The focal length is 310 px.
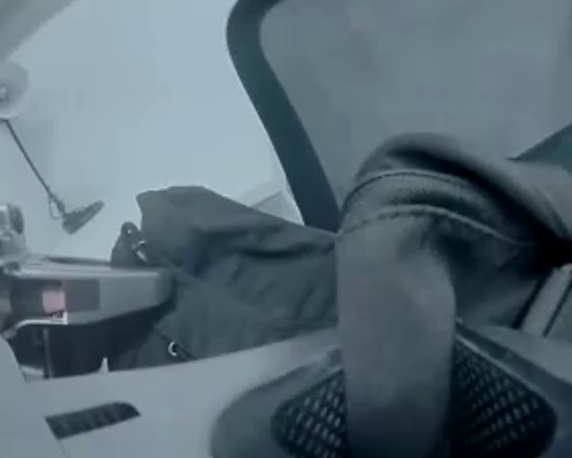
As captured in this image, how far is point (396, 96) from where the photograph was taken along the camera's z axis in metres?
0.317

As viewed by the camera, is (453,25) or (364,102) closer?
(453,25)

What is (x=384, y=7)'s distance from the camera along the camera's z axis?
0.898 ft

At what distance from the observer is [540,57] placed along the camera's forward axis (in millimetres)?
191

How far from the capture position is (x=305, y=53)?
361mm

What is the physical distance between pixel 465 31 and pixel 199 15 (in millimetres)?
796

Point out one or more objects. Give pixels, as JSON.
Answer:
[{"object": "bag", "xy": [398, 333]}]

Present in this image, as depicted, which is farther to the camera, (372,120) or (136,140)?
(136,140)

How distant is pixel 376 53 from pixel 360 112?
0.251 ft

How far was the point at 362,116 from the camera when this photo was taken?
0.358 metres

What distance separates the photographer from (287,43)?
36.9 cm

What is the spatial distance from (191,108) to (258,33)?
581 mm

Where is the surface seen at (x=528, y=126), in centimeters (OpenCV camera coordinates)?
(24.1, -10.2, 23.2)

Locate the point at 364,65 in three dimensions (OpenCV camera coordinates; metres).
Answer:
(0.081, -0.193, 0.324)

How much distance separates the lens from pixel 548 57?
0.185 meters

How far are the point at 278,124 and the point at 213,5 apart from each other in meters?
0.611

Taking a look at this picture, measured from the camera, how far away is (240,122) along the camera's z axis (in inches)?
36.62

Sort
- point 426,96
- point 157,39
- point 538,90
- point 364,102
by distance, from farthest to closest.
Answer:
point 157,39, point 364,102, point 426,96, point 538,90
